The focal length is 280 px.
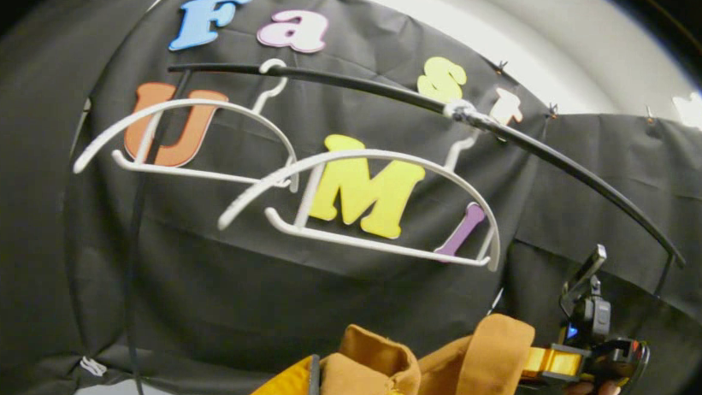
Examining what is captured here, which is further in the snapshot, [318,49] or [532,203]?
[532,203]

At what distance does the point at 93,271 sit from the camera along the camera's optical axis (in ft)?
1.999

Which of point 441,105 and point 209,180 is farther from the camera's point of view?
point 209,180

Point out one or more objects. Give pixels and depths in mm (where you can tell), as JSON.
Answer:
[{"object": "black rail", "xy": [554, 155], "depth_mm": 239}, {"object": "brown garment", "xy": [487, 362]}, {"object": "upright black pole", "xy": [132, 268]}]

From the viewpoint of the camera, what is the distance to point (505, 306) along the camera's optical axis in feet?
2.975

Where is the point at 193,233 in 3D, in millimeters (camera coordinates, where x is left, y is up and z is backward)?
(480, -112, -731)

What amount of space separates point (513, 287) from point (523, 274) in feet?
0.239

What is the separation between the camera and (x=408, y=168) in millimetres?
839

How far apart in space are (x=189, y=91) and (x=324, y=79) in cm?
63.0

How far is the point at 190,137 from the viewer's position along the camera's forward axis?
682 millimetres

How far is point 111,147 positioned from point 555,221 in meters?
1.668

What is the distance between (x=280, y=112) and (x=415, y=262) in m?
0.734

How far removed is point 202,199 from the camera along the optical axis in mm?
725

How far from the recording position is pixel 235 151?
0.739m

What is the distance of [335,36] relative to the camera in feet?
2.574

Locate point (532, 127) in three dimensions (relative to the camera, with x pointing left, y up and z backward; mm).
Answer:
(-800, 385, -987)

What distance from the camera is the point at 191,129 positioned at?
68.0 centimetres
